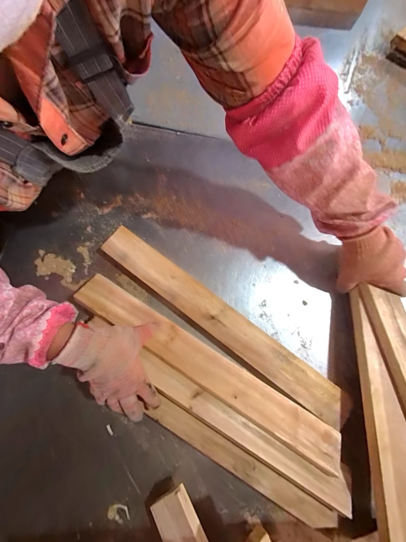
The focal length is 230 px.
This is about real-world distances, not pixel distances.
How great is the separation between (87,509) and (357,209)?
586mm

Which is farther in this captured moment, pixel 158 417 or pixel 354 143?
pixel 158 417

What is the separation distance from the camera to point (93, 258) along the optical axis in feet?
1.453

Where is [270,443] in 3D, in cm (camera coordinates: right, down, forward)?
(10.1, 25.9, 34.5)

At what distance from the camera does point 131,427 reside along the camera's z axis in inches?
15.04

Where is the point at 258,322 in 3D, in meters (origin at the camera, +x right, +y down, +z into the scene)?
(0.102, 0.093, 0.419)

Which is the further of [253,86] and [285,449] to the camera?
[285,449]

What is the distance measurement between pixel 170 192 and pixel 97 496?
1.739 feet

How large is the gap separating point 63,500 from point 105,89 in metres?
0.547

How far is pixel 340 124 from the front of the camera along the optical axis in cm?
24.5

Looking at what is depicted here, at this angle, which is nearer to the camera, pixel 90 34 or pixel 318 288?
pixel 90 34

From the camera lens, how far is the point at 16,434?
37.3 centimetres

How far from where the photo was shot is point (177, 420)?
36.5 cm

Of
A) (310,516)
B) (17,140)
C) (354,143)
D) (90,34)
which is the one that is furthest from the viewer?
(310,516)

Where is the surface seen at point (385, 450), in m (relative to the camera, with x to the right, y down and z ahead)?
(0.257, 0.253, 0.323)

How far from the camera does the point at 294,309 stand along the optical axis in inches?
16.82

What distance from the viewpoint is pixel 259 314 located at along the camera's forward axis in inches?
16.67

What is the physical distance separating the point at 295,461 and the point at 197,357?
205 millimetres

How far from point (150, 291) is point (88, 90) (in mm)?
297

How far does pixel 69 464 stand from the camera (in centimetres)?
35.7

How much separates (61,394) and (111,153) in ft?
1.280

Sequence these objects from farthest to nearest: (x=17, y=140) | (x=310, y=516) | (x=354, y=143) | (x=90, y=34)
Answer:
(x=310, y=516) > (x=354, y=143) > (x=17, y=140) > (x=90, y=34)

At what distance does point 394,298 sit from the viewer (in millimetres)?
385
